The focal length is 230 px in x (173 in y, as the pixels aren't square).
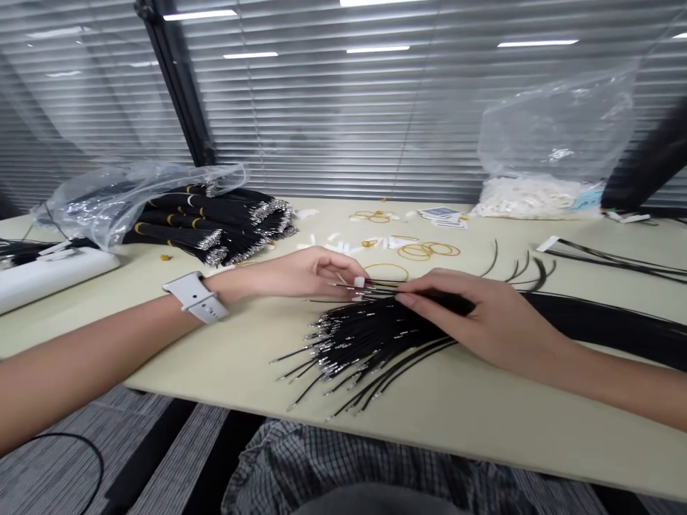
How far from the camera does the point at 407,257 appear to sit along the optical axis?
332 millimetres

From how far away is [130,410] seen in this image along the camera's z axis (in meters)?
0.658

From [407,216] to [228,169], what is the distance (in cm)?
37.5

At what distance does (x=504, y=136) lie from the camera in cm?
45.3

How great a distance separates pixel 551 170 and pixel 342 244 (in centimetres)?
45.5

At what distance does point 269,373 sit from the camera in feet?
0.516

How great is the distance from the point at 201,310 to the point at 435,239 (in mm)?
362

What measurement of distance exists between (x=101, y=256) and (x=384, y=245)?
38.2 cm

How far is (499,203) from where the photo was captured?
1.645ft

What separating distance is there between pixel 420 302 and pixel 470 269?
0.537ft

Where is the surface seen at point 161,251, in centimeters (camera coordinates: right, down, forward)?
(-27.5, -1.3, 30.2)

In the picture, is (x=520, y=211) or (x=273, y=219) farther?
(x=520, y=211)

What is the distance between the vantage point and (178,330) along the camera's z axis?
161 mm

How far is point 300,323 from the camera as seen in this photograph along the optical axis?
0.202 metres

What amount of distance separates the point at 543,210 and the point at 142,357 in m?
0.658

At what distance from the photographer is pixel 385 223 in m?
0.452

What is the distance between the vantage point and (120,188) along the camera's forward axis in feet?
0.860

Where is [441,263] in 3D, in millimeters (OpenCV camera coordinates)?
(128, 10, 326)

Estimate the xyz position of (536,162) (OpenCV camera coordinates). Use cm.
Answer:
(37.2, -24.9, 50.2)
